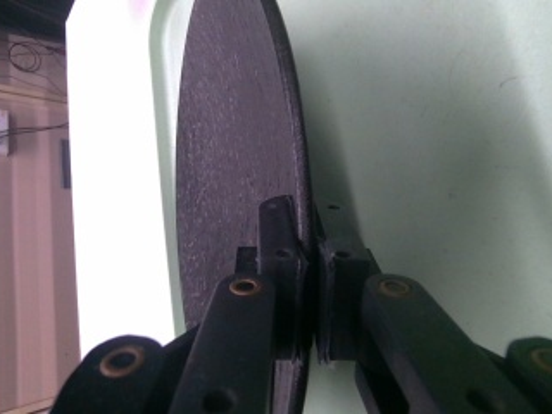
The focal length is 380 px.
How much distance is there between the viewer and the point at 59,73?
59.90 inches

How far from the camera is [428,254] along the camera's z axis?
0.459 ft

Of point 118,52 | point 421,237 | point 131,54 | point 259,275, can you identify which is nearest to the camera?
point 259,275

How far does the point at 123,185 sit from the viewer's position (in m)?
0.38

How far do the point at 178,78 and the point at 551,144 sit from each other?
250mm

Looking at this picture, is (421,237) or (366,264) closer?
(366,264)

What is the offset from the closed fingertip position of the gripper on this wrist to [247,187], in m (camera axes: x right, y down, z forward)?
(-0.018, -0.016, 0.056)

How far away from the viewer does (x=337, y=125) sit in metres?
0.17

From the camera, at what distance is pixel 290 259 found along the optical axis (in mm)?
79

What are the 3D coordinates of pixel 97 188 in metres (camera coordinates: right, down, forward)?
(-0.219, -0.022, 0.449)

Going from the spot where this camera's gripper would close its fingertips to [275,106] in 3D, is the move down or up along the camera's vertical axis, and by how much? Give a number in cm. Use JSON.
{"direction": "up", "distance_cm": 4.1}

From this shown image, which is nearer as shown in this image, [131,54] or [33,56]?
[131,54]

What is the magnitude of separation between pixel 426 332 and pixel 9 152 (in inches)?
66.03

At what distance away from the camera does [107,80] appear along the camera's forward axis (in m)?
0.42

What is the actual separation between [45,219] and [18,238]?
0.12 m

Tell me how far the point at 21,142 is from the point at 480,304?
5.499 ft

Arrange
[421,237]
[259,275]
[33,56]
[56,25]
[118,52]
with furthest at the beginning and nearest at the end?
[33,56] > [56,25] > [118,52] > [421,237] > [259,275]

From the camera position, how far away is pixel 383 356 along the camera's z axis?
2.55 inches

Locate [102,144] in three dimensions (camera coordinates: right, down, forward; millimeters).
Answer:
(-206, -75, 435)

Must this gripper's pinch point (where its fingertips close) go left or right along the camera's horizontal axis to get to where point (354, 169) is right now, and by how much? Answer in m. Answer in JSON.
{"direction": "right", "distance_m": 0.029}

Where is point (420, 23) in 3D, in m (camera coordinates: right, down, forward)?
(0.054, -0.069, 0.142)

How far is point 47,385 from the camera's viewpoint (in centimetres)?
129.5

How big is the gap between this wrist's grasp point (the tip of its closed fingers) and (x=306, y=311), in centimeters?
3.5

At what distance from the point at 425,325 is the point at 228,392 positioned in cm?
3.4

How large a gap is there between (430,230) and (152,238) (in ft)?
0.81

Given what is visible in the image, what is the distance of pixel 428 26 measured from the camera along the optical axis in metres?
0.14

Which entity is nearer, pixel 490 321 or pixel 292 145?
pixel 292 145
